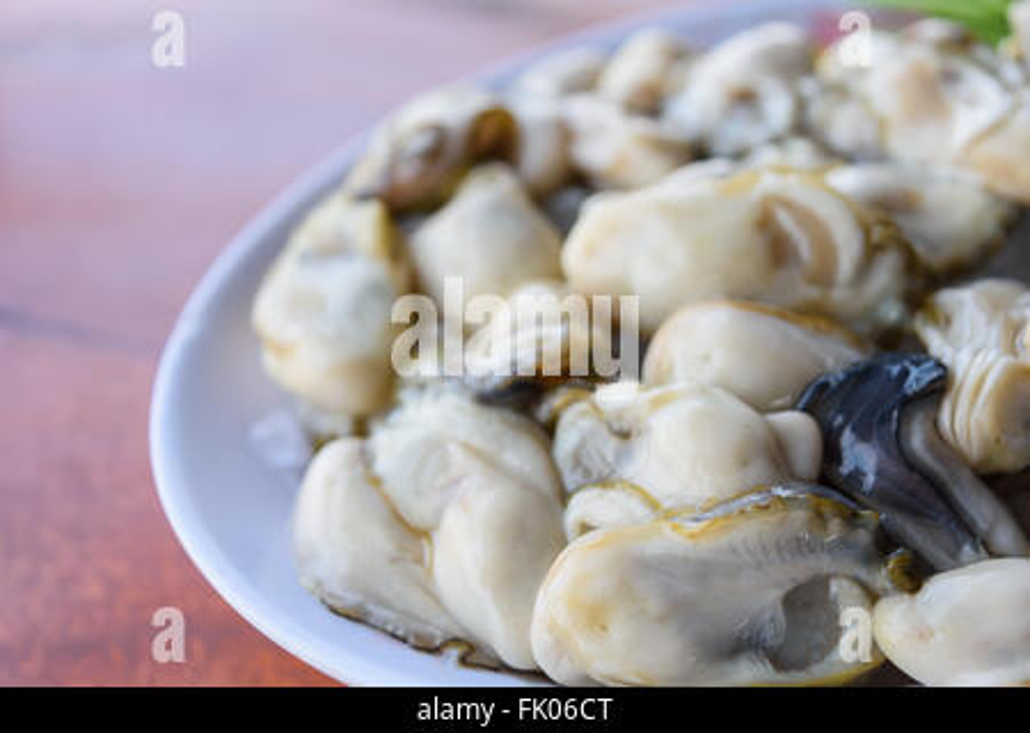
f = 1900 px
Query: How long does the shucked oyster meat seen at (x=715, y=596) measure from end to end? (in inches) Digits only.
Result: 2.2
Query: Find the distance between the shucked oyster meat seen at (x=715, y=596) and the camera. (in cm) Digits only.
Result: 29.4
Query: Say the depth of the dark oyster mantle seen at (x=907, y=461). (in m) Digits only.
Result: 0.306
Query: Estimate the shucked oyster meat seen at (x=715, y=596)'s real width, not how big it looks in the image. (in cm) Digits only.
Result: 2.7
